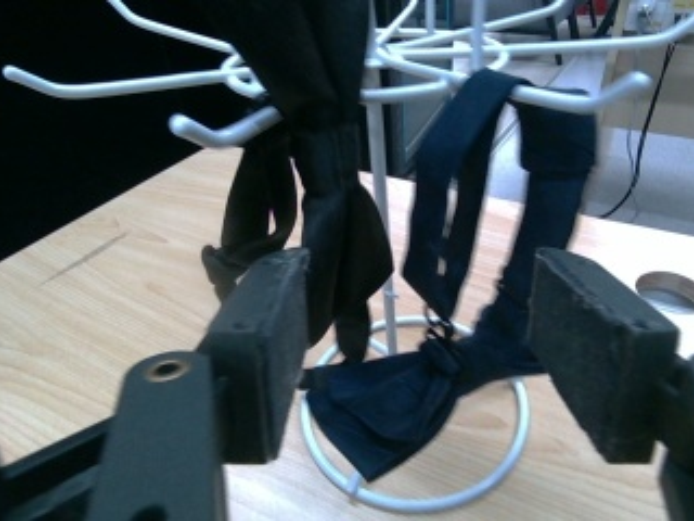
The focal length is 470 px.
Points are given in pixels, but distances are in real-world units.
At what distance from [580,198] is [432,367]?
2.65 inches

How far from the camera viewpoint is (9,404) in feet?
1.07

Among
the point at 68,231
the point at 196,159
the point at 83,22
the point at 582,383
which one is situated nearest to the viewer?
the point at 582,383

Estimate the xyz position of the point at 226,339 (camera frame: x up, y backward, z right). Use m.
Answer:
(-0.011, -0.070, -0.017)

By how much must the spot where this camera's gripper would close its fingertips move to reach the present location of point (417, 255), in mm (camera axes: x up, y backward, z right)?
(8, -26, 3)

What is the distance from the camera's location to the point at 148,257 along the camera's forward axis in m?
0.44

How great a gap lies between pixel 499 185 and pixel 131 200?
1.46 m

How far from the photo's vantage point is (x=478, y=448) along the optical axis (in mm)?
257

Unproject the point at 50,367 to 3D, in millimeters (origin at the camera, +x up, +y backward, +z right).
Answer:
(-76, -348, -208)

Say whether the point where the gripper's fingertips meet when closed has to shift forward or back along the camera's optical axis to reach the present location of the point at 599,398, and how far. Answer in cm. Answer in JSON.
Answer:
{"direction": "back", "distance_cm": 3.9}

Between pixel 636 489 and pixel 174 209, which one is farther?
pixel 174 209

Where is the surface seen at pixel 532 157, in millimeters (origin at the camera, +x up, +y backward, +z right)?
(28, -124, 50)

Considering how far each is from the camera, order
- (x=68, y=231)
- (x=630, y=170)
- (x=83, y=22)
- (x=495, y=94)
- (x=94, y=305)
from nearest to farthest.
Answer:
(x=495, y=94) → (x=94, y=305) → (x=68, y=231) → (x=83, y=22) → (x=630, y=170)

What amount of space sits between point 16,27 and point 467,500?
992 mm

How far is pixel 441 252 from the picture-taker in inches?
5.13

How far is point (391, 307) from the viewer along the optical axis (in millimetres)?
240

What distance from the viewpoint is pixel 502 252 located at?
39.2cm

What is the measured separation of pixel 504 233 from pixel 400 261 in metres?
0.10

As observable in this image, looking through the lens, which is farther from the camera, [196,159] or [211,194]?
[196,159]

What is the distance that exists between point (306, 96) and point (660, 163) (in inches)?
71.89

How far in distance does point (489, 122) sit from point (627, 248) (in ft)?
1.09

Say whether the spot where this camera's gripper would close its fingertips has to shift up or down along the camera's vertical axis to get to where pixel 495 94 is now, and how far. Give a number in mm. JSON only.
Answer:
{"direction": "up", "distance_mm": 47}

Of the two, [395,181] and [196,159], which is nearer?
[395,181]

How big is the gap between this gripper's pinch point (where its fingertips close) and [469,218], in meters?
0.03

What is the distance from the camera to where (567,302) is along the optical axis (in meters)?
0.08

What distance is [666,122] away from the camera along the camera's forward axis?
1.19 metres

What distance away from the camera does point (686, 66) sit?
1.09 meters
